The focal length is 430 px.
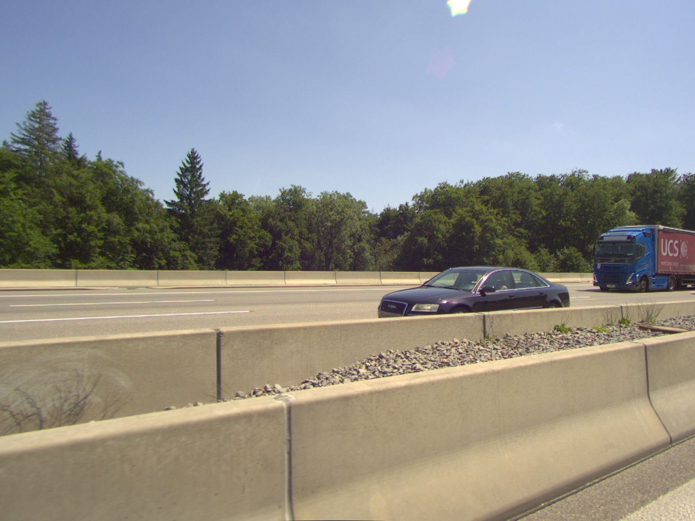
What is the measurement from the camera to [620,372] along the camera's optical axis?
3672mm

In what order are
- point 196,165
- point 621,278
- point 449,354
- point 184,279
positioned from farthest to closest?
point 196,165
point 621,278
point 184,279
point 449,354

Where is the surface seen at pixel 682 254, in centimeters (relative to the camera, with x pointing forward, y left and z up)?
(2989, -2286, 41)

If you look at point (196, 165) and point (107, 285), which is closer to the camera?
point (107, 285)

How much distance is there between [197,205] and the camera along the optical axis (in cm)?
6751

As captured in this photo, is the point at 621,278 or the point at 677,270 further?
the point at 677,270

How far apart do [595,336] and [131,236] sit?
222 ft

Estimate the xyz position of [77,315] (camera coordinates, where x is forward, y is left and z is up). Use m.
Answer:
(10.02, 6.44, -1.26)

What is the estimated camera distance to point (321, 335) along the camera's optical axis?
4.40m

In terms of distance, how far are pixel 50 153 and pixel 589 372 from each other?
6279cm

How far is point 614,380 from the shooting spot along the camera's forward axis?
3611mm

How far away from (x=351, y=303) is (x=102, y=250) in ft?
169

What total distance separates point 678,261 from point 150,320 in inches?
1315

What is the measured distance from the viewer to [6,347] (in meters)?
6.47

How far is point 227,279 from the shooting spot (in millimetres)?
23271

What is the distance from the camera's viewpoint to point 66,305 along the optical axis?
12.1 meters

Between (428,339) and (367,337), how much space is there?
882mm

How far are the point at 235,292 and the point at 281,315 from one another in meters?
7.10

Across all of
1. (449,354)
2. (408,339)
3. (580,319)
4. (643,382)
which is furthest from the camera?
(580,319)

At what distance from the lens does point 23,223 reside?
39.9 metres

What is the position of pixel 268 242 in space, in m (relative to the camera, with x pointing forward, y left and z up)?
(77.86, 14.53, 3.18)

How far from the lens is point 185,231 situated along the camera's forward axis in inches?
2623

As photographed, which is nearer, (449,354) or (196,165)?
(449,354)
